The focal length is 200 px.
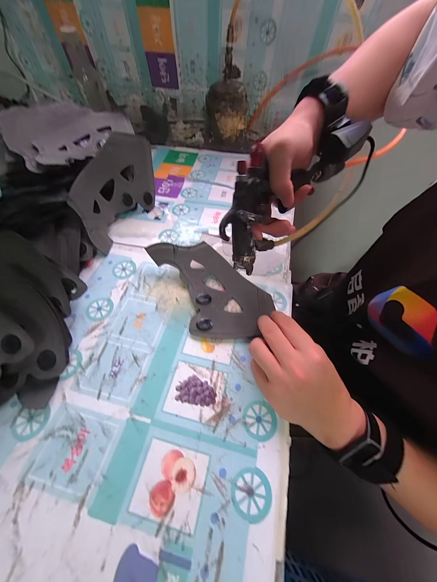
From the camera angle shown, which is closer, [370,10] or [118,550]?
[118,550]

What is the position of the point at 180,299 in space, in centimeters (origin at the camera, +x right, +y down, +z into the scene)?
(-6.0, 1.3, 32.2)

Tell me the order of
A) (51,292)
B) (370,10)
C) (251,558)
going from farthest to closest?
(370,10), (51,292), (251,558)

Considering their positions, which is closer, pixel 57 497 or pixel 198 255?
pixel 57 497

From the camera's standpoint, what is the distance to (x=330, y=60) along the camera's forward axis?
1.641 ft

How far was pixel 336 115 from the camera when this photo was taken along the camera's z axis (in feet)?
0.808

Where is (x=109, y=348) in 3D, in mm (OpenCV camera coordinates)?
(-153, 80, 280)

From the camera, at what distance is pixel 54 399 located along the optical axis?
9.69 inches

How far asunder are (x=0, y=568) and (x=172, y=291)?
0.310m

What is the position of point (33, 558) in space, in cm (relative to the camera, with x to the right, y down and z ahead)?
(-16.6, 24.0, 18.0)

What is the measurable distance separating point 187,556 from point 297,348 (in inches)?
8.43

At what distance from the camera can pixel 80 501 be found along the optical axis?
7.88 inches

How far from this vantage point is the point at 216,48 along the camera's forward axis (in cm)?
53.9

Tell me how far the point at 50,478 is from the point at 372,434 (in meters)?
0.339

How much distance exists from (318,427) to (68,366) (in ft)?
1.050

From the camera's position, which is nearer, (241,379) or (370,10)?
(241,379)

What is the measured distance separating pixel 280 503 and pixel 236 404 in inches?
3.74

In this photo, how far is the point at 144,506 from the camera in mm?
199

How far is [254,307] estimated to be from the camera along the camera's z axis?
314 mm

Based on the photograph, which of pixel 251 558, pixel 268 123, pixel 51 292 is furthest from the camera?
pixel 268 123

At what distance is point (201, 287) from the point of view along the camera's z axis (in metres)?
0.323

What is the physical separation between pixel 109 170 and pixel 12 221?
172mm

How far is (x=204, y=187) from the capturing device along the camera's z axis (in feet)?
1.581
